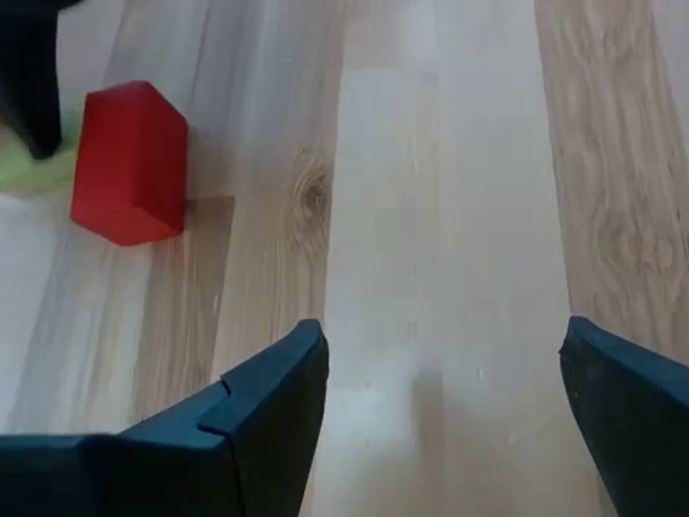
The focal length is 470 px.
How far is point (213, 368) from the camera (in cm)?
17.6
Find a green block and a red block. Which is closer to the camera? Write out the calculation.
Green block: at (25, 177), depth ≈ 21.6 cm
Red block: at (129, 177), depth ≈ 17.7 cm
Comparison: 17.7 < 21.6
Answer: red block
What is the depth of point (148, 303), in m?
0.191
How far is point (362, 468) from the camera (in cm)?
15.4
